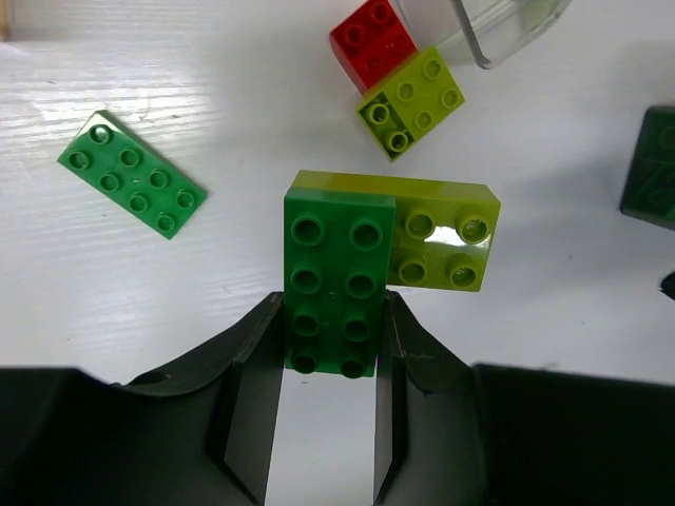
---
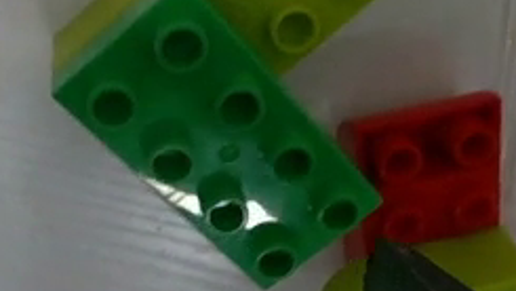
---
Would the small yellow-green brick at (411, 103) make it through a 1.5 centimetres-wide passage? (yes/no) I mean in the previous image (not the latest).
no
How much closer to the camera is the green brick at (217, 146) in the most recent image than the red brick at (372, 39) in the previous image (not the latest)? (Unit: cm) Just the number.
4.4
